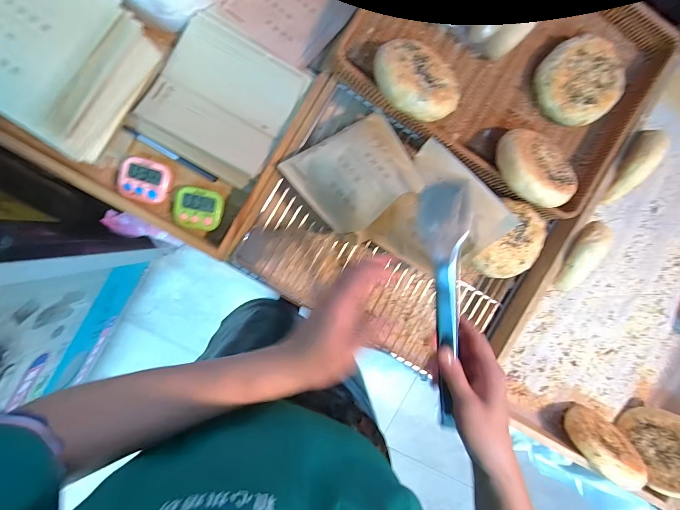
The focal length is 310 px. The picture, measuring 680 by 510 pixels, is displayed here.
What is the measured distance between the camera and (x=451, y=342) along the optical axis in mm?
321

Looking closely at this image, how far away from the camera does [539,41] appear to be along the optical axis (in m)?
0.47

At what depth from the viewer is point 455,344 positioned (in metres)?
0.32

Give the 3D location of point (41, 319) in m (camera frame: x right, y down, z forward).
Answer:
(-0.664, 0.143, 0.698)

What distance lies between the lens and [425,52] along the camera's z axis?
1.356ft

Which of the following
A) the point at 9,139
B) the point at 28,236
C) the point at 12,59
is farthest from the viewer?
the point at 28,236

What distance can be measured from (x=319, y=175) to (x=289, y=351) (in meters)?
0.23

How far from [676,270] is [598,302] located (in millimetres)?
193

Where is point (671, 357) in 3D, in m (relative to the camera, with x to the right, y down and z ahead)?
(0.619, 0.191, 0.587)

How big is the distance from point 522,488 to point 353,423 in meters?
0.18

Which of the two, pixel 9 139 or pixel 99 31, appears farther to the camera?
pixel 9 139

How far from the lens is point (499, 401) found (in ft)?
1.00

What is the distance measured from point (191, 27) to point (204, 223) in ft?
0.90

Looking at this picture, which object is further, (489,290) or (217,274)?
(217,274)

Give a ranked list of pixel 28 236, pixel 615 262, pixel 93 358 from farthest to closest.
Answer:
pixel 93 358
pixel 28 236
pixel 615 262

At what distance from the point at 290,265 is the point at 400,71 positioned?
306 mm

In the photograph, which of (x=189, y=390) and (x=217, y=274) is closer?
(x=189, y=390)

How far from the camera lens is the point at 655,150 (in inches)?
17.80

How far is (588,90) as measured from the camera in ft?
1.47

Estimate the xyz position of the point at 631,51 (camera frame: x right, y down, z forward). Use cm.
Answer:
(45.3, -31.7, 48.9)

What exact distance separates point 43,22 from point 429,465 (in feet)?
5.27

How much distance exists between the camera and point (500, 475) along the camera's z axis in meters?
0.29

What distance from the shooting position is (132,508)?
171 mm
